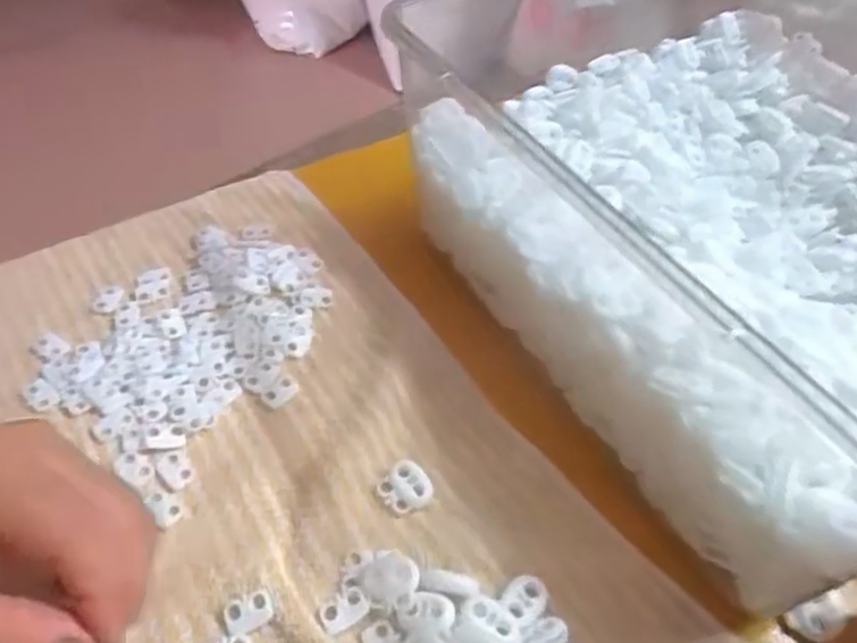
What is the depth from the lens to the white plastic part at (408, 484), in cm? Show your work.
Edge pixels: (387, 508), (424, 471)
Physical size parallel to the image plane ≈ 2.3 cm
Size in pixels = √((424 − 387)² + (508 − 471)²) = 52 px
Focal length ≈ 720 px
Depth = focal length × physical size ÷ size in pixels = 720 × 2.3 ÷ 52 = 31.8 cm
